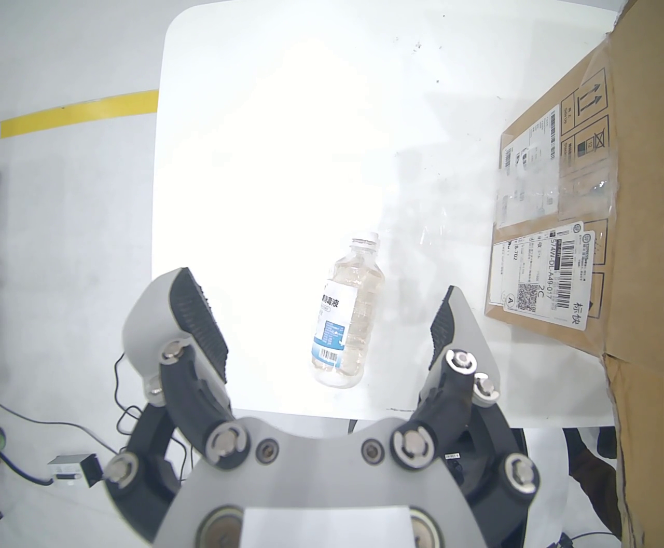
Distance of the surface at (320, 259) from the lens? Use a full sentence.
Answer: Along the camera's viewing axis, the surface at (320, 259) is 34.0 cm out.
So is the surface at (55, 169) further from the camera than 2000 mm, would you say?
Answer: No
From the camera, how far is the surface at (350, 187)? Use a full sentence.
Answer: The depth of the surface at (350, 187) is 33.4 cm.
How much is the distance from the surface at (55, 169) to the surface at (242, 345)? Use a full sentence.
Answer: The distance from the surface at (55, 169) to the surface at (242, 345) is 143.6 cm.
